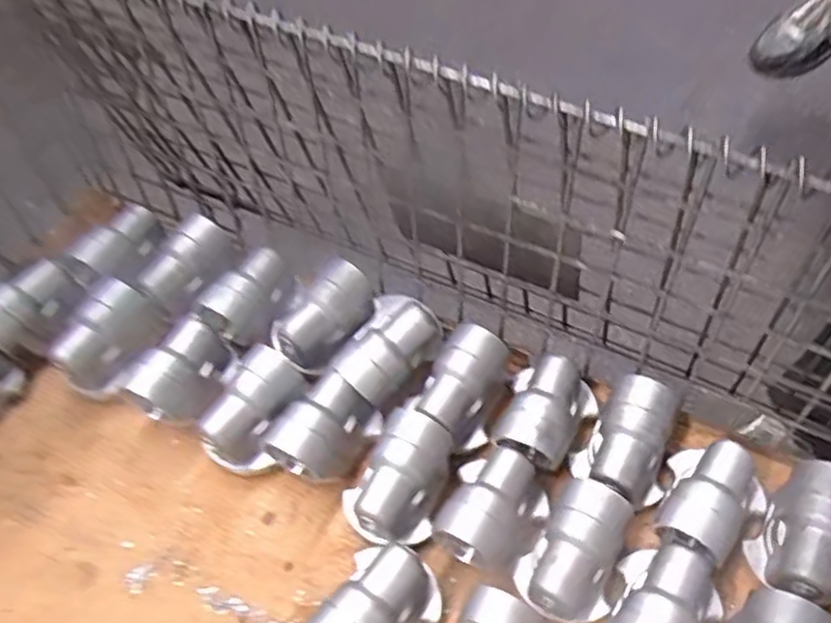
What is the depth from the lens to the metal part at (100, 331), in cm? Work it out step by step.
Edge pixels: (141, 289), (69, 383)
True size across the line of sight ≈ 14.4 cm
Apparent size = sqrt((141 - 69)^2 + (383 - 289)^2) = 118 px
Focal length ≈ 700 px
Depth = focal length * true size / apparent size = 700 * 14.4 / 118 = 85.4 cm
